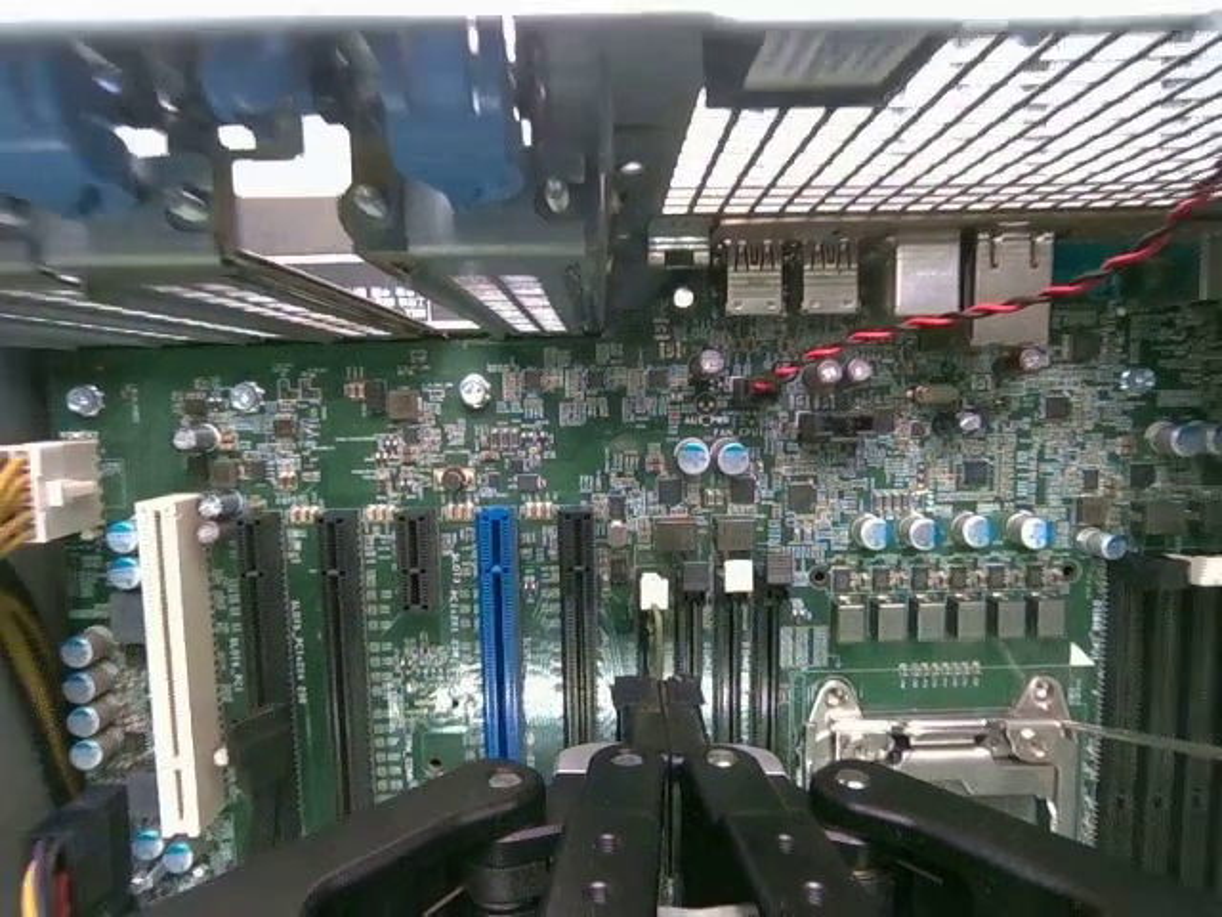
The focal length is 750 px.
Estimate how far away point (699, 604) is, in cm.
19.7
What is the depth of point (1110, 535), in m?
0.190
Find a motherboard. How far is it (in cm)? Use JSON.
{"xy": [417, 543], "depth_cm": 18.9}
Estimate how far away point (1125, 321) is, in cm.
19.4
